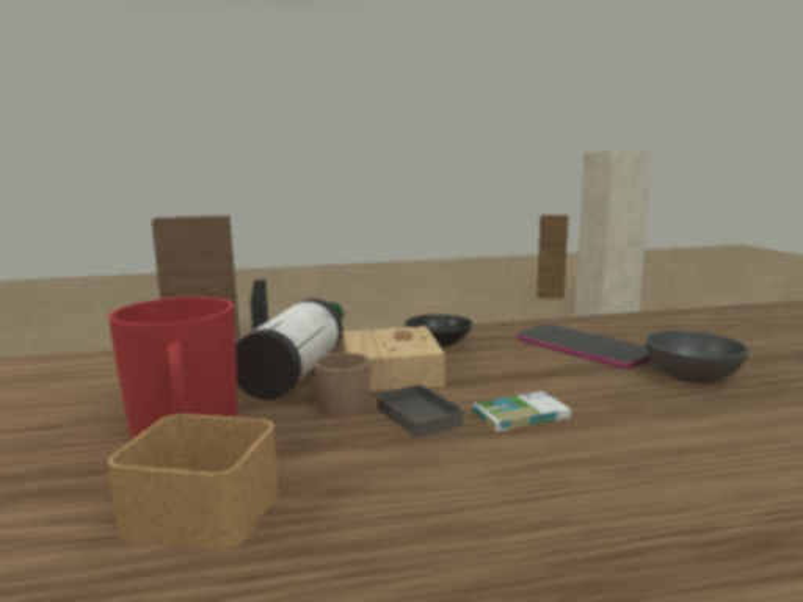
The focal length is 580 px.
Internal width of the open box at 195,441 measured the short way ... 7 cm
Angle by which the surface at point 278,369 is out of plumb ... 0 degrees
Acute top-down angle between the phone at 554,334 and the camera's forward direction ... 40 degrees
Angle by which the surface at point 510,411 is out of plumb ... 89 degrees
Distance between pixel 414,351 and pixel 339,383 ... 11 cm
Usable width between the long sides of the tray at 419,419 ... 5 cm
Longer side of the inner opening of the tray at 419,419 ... 7 cm
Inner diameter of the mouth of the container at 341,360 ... 4 cm
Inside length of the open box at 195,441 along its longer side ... 8 cm
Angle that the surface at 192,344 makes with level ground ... 88 degrees
